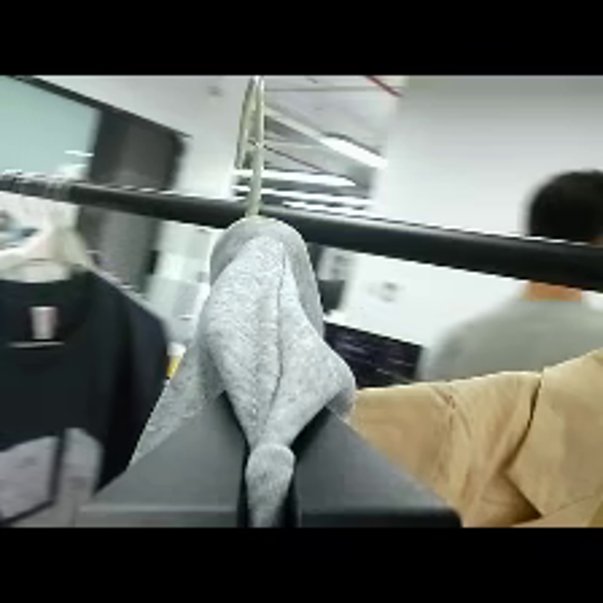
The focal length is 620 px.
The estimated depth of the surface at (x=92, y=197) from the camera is 72.2 cm.
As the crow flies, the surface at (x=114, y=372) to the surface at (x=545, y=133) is 327.0 cm.
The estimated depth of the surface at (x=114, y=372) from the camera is 79.4 cm.
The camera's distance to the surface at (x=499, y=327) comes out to 106.8 cm.
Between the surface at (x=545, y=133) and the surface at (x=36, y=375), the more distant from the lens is the surface at (x=545, y=133).
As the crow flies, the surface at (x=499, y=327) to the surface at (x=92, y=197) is 71.5 cm.
